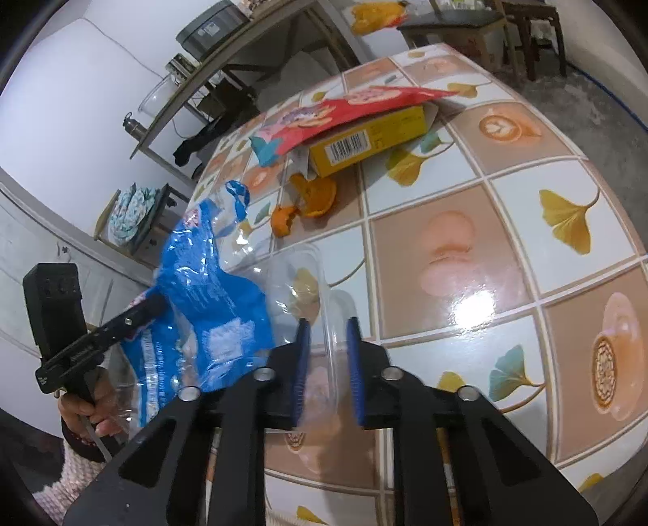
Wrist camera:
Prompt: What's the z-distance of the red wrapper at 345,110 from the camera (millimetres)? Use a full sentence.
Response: Relative to the camera, the red wrapper at 345,110 sits at a depth of 194 mm.

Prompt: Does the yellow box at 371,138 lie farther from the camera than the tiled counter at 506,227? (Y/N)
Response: Y

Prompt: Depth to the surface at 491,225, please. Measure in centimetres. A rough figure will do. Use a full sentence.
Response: Seen from the camera, the surface at 491,225 lies at a depth of 14 cm.

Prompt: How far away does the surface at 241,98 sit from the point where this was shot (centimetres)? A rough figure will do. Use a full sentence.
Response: The camera sees the surface at 241,98 at a depth of 116 cm.

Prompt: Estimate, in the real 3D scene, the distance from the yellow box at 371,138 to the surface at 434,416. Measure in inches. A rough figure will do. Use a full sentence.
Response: The actual distance between the yellow box at 371,138 and the surface at 434,416 is close to 8 in.

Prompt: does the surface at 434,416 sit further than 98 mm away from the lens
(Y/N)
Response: N

